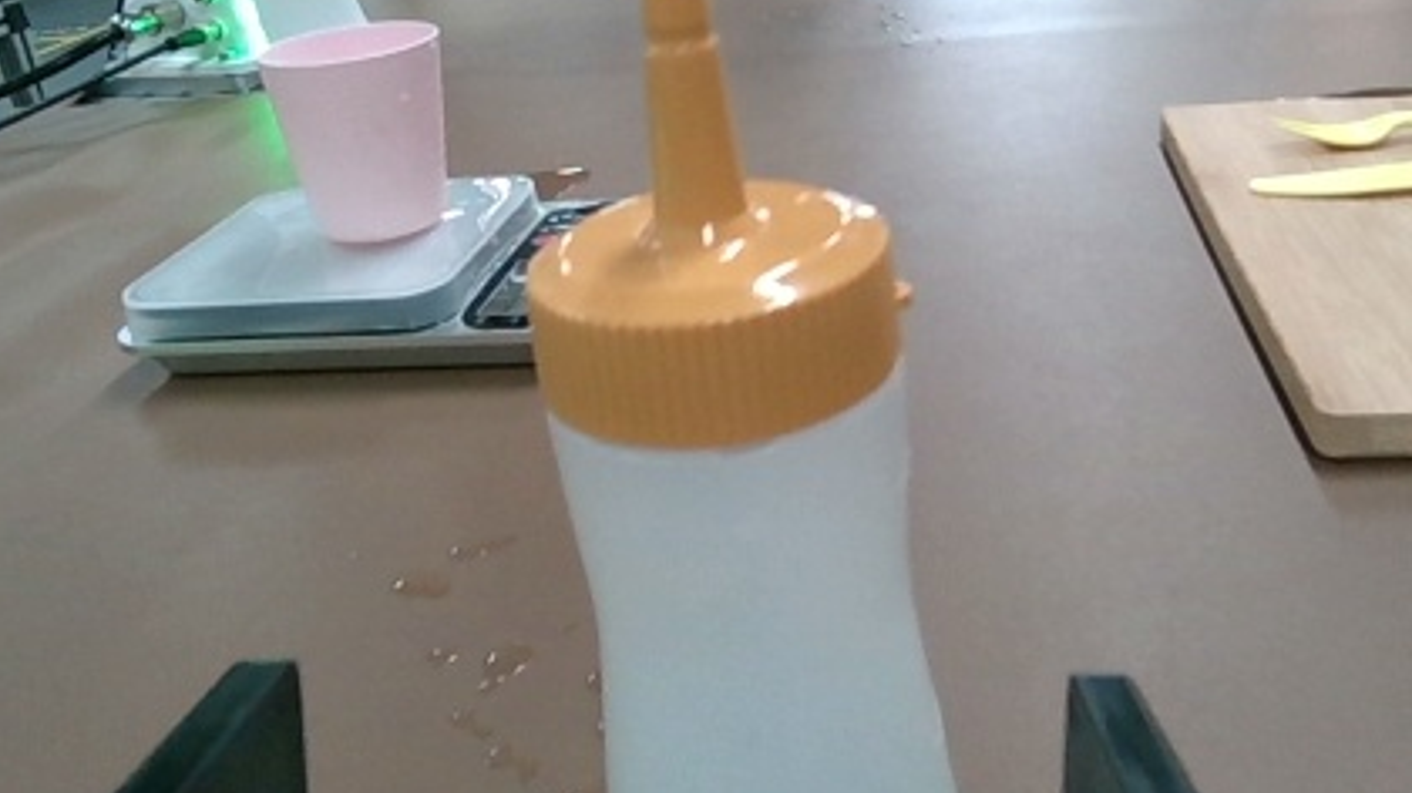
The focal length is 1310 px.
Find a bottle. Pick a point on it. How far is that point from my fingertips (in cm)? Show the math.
Where the fingertips would meet: pixel (696, 698), depth ≈ 16.4 cm
Bottle: pixel (744, 559), depth ≈ 17.7 cm
Ahead = object depth − fingertip depth = 17.7 − 16.4 = 1.3 cm
Right of the fingertips ≈ 0.6 cm
Down from the fingertips ≈ -1.4 cm
Straight-line distance = √(ahead² + right² + down²) = √(1.3² + 0.6² + (-1.4)²) = 2.0 cm
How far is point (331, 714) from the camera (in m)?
0.341
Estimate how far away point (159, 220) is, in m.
0.753
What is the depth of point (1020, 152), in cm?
70.2
